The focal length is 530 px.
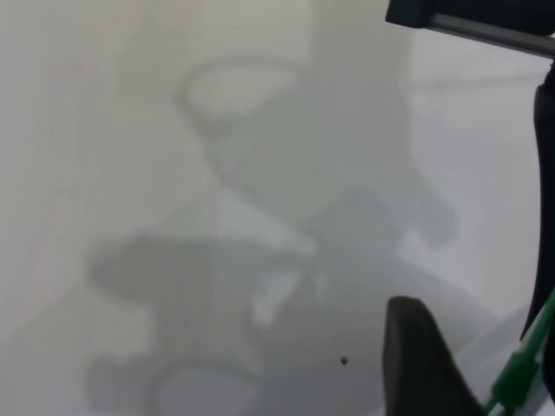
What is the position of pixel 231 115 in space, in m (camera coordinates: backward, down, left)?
(-0.305, -0.057, 0.030)

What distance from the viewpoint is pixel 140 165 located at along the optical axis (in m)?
0.290

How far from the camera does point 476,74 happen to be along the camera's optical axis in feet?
1.133

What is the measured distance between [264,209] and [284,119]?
0.186ft

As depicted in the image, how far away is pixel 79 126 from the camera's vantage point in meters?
0.288

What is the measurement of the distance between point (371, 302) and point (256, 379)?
7.6 centimetres

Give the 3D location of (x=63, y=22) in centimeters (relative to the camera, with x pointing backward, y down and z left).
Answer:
(-29.7, -10.7, 12.2)

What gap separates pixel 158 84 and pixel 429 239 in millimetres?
181

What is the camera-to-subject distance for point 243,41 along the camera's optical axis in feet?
1.036

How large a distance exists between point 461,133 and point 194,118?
6.52 inches

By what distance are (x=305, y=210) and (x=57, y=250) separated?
13.2cm

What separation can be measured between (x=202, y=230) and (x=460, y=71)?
19.5cm

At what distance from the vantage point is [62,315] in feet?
0.875

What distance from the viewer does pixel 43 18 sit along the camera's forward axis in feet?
0.970

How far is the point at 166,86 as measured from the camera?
0.301 m

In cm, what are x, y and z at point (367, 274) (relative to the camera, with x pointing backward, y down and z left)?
(-30.2, 3.4, -4.8)

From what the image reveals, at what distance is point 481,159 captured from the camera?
33.6cm

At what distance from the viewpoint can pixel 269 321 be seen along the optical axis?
284mm
